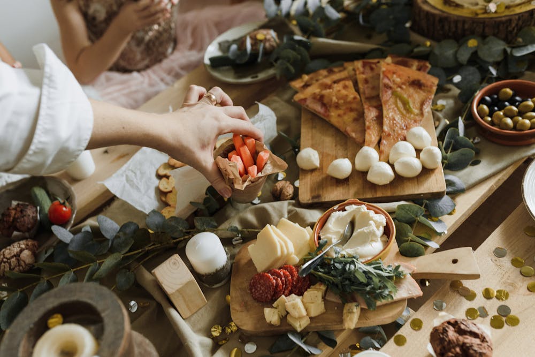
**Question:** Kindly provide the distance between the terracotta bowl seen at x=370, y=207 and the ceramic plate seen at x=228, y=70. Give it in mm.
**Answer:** It's about 521 mm.

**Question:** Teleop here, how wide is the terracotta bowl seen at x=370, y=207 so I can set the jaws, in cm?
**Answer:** Approximately 11.5 cm.

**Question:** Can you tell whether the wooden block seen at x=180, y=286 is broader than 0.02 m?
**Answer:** Yes.

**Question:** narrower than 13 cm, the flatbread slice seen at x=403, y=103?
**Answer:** Yes.

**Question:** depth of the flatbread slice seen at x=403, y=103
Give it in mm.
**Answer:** About 1219 mm.

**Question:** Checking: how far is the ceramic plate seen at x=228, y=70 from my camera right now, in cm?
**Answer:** 143.4 cm.

